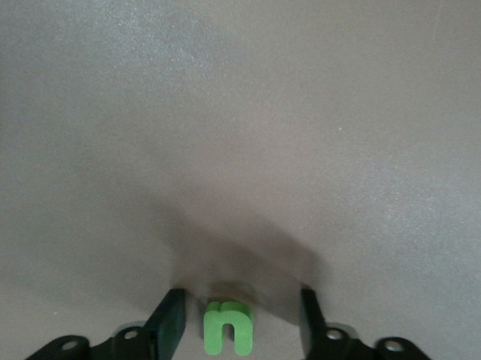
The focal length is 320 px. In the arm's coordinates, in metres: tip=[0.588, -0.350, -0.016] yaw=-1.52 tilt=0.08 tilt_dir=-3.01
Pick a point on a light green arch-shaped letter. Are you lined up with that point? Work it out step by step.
Light green arch-shaped letter: at (232, 313)
Spot straight below the gripper: (242, 316)
Gap right in the picture ≈ -0.003 m
Gap up in the picture ≈ 0.010 m
Picture right, in the arm's axes = (cos(yaw), sin(yaw)) = (cos(-1.52), sin(-1.52)) = (0.051, -0.999)
Picture up, in the arm's axes = (-sin(yaw), cos(yaw)) = (0.999, 0.051)
Move = gap right * picture right + gap up * picture up = -0.003 * (0.051, -0.999) + 0.010 * (0.999, 0.051) = (0.010, 0.004) m
Target = tip + move = (0.588, -0.350) + (0.010, 0.004) = (0.598, -0.346) m
Distance to move = sqrt(0.010^2 + 0.004^2) = 0.011 m
Lined up (within 0.02 m)? 0.011 < 0.02, so yes
